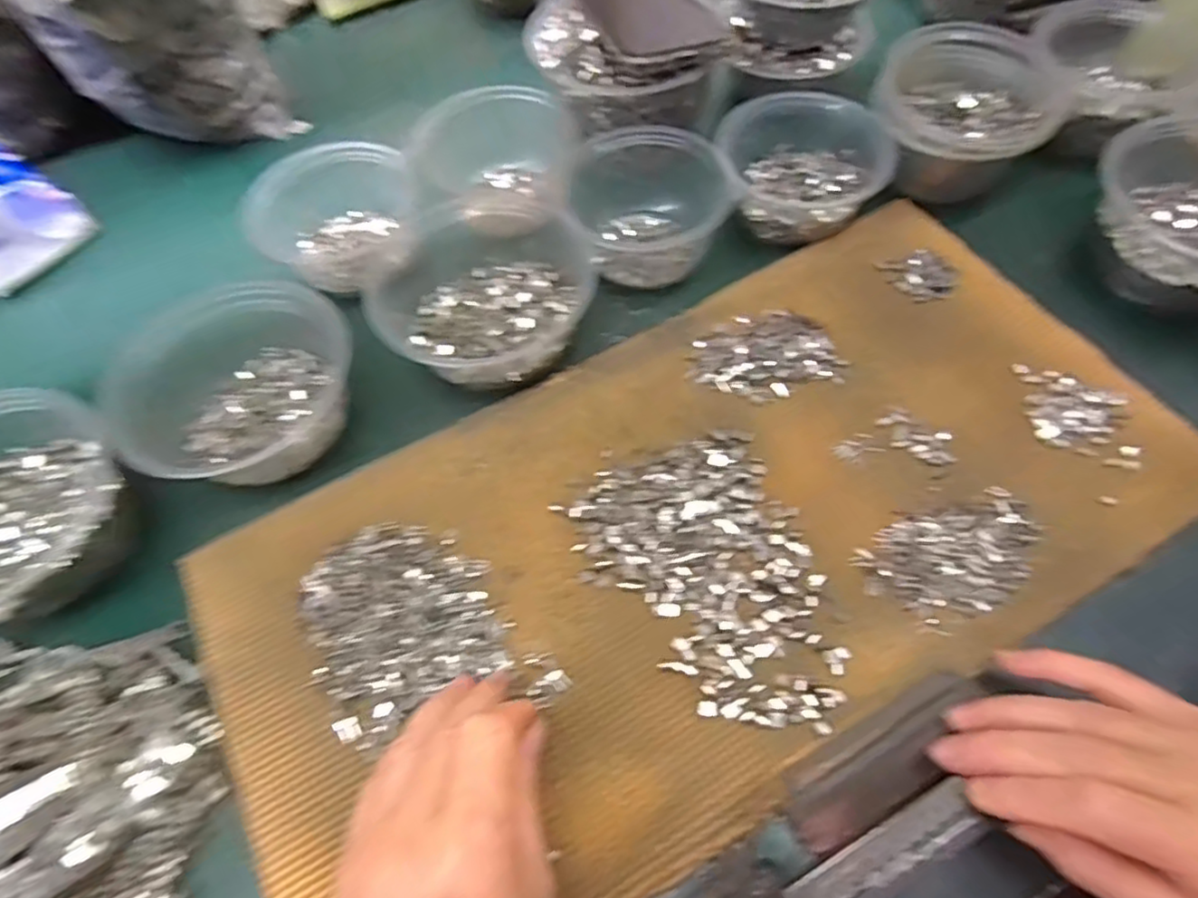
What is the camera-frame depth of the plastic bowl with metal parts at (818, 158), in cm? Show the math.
Opposite edges: (718, 147), (898, 148)
Real span across the line of sight ≈ 12.7 cm
Apparent span = √((898 − 718)² + (148 − 147)²) = 180 px
Focal length ≈ 660 px
Depth = focal length × real span / apparent span = 660 × 12.7 / 180 = 46.6 cm
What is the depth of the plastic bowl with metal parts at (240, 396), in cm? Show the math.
Opposite edges: (98, 386), (348, 386)
Real span across the line of sight ≈ 15.1 cm
Apparent span = 348 − 98 = 250 px
Depth = focal length × real span / apparent span = 660 × 15.1 / 250 = 39.9 cm
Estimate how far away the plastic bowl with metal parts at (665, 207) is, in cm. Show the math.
Opposite edges: (569, 198), (739, 198)
Real span across the line of sight ≈ 12.2 cm
Apparent span = 739 − 569 = 170 px
Depth = focal length × real span / apparent span = 660 × 12.2 / 170 = 47.4 cm
